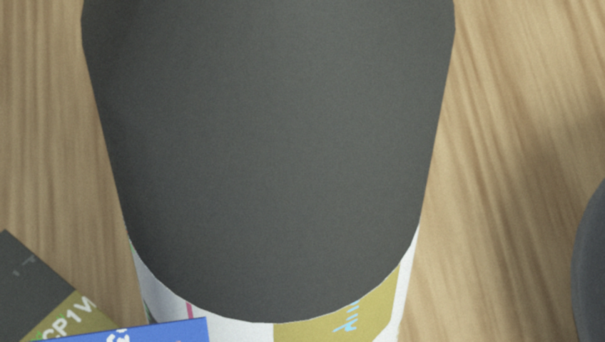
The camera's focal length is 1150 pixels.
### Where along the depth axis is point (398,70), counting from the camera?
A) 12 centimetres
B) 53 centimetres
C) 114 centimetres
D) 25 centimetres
D

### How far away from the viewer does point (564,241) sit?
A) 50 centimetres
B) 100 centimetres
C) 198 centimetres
A

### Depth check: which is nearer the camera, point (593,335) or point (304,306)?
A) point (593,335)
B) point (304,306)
B

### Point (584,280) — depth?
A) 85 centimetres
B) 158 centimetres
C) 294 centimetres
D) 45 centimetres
D

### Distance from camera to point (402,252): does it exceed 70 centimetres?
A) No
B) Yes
A

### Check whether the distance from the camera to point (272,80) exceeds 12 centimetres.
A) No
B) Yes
B

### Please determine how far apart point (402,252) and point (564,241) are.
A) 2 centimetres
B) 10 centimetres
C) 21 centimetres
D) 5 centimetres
C

